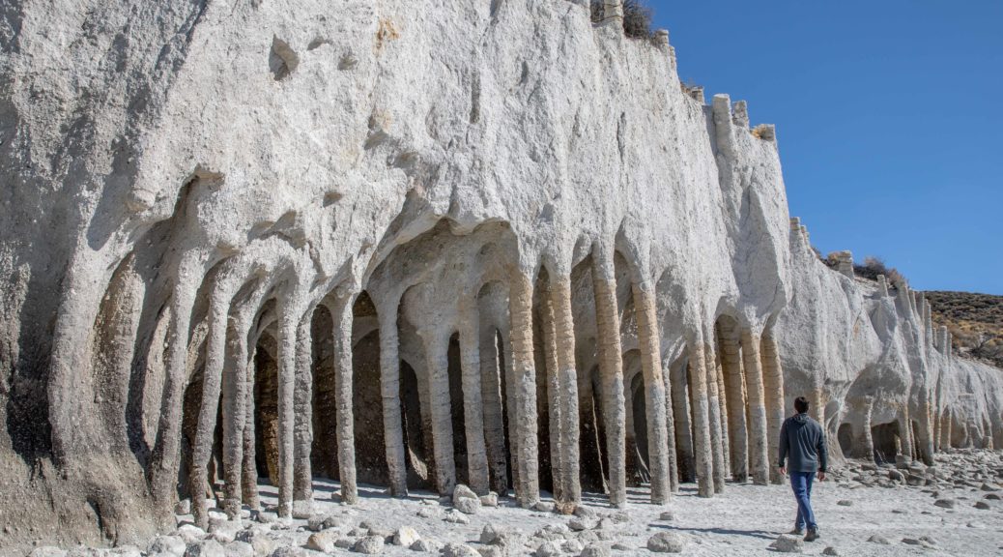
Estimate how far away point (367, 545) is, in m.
9.23
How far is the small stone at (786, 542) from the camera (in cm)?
1107.0
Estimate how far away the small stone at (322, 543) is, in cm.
918.0
